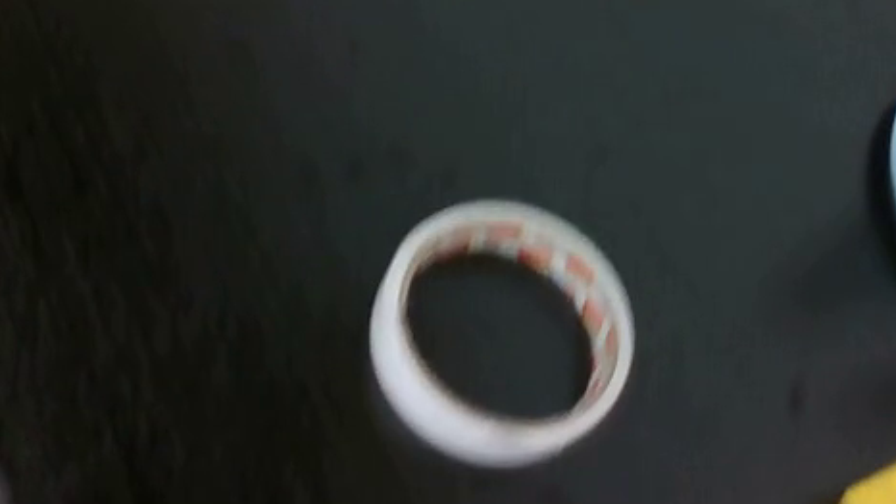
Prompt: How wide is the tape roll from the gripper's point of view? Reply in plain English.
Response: That'd be about 8.5 cm.

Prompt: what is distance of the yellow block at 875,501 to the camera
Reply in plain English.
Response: About 40.2 cm.

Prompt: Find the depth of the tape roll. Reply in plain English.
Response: It's roughly 40.8 cm from the lens.

